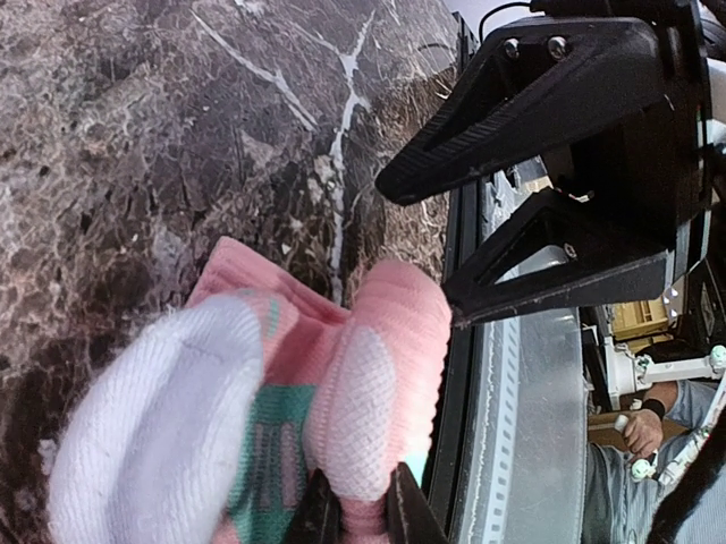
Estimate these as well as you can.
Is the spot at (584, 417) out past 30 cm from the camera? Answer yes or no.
Yes.

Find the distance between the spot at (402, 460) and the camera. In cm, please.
8.1

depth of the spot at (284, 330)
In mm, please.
105

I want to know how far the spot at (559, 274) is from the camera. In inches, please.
4.2

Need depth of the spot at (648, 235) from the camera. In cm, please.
10.2

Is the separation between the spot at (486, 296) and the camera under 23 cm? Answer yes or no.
Yes.

